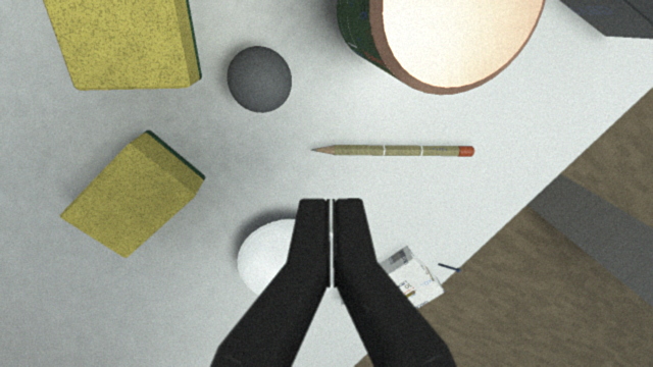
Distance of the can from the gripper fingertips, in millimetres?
76 mm
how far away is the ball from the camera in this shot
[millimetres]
196 mm
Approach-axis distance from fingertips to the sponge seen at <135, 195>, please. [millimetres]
92 mm
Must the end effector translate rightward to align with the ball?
nope
